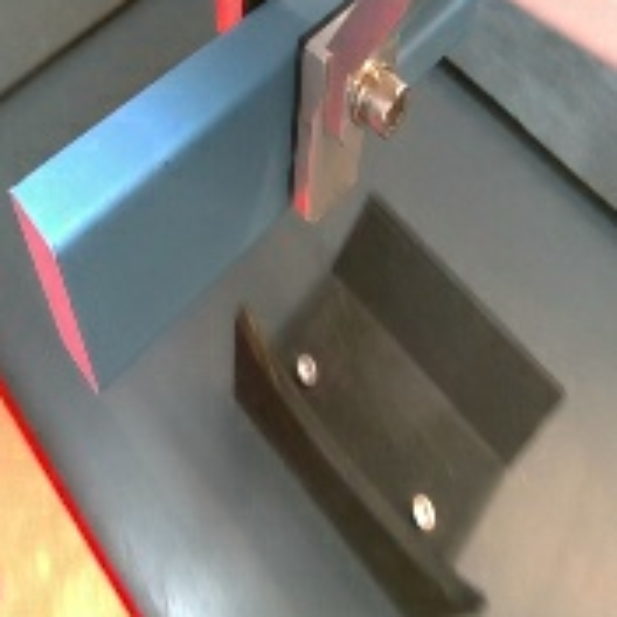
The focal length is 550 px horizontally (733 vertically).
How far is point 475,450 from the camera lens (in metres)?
0.29

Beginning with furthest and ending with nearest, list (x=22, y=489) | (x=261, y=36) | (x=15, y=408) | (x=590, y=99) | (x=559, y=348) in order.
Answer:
(x=590, y=99), (x=559, y=348), (x=15, y=408), (x=22, y=489), (x=261, y=36)

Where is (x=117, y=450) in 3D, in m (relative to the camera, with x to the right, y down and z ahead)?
(-0.096, 0.054, 0.271)

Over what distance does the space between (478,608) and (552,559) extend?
0.339ft

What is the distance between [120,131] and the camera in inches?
4.18

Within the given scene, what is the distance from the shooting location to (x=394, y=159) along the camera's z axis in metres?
0.35

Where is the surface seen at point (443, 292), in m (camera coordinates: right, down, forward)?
(0.068, -0.006, 0.289)

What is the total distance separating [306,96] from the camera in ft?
0.42

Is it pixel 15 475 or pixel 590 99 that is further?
pixel 590 99

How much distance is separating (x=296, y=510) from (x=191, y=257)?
171 mm

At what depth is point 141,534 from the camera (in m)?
0.26

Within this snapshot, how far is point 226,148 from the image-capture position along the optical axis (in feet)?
0.39

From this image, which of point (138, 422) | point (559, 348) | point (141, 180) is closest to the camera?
point (141, 180)

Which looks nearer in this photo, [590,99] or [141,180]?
[141,180]

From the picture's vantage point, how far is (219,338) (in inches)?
11.72

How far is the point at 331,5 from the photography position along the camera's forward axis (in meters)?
0.13

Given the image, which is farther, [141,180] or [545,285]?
[545,285]

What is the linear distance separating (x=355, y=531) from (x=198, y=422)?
89mm

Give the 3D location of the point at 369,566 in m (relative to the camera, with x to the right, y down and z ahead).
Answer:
(0.028, 0.089, 0.262)

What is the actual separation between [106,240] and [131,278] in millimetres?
13

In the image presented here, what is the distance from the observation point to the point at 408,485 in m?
0.28

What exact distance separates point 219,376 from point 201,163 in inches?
7.28

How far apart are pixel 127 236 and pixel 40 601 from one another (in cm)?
14.8
